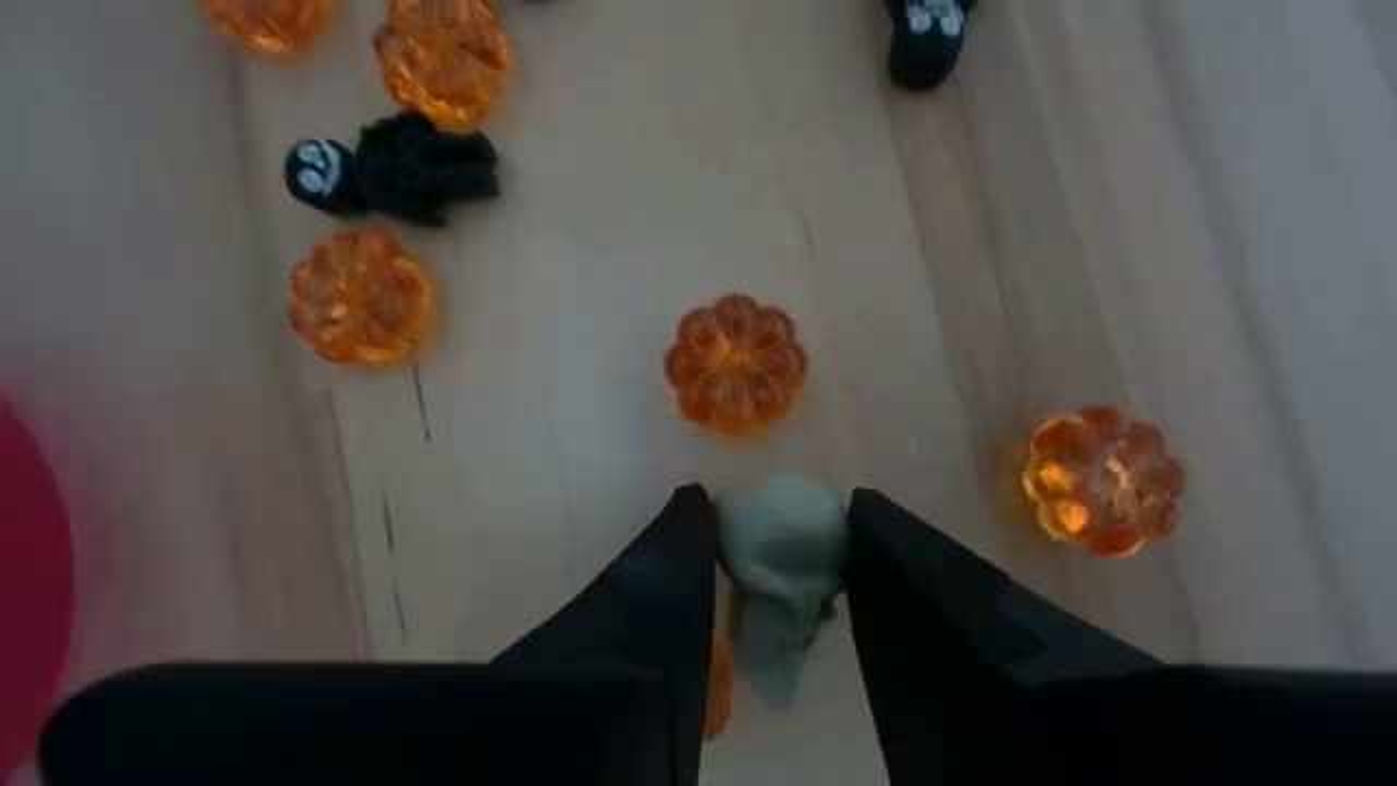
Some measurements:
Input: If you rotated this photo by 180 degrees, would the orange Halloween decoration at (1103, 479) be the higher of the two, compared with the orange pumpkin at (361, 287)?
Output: yes
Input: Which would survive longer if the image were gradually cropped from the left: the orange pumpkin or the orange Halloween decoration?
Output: the orange Halloween decoration
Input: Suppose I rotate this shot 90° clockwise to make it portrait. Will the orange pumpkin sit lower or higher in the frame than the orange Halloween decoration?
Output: higher
